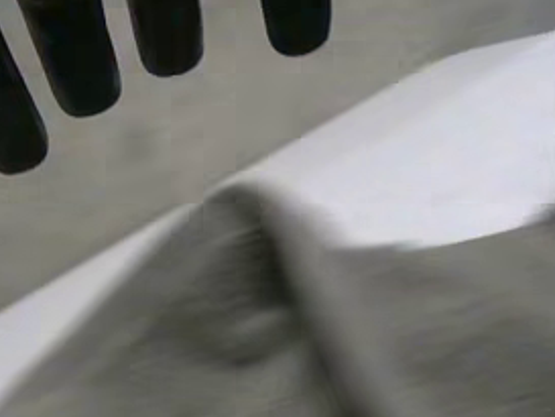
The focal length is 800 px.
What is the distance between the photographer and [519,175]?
1.542 feet

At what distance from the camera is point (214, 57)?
805 mm

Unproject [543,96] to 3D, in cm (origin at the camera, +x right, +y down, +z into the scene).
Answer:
(20.5, -8.5, 62.0)

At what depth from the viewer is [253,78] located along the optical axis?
83.2 cm

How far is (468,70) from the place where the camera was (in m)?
0.846

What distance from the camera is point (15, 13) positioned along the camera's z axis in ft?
2.222

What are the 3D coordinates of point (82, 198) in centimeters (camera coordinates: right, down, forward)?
(-17.1, -0.7, 71.4)

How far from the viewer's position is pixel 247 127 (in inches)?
32.54

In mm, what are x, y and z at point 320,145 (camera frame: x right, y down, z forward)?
(42, -59, 786)

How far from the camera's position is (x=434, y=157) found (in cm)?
57.4

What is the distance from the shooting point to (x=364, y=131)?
0.763 meters

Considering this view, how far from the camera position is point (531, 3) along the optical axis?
44.59 inches
